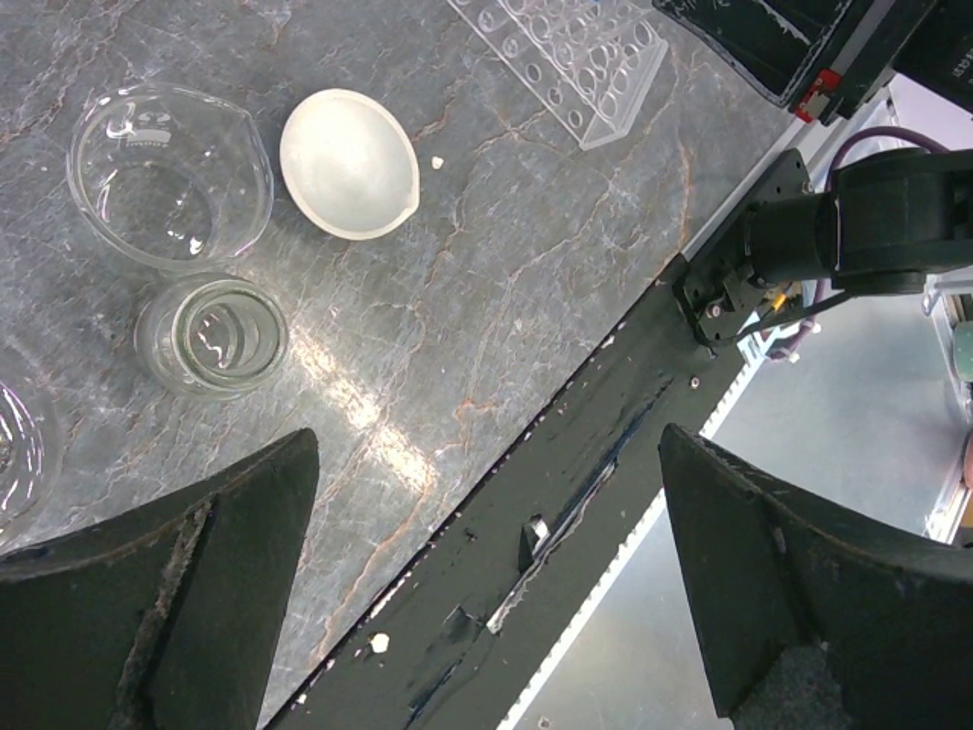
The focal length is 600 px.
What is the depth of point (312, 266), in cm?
27.8
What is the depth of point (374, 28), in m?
0.293
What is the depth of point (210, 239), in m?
0.253
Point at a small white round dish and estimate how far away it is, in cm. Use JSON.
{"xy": [350, 168], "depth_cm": 27.5}
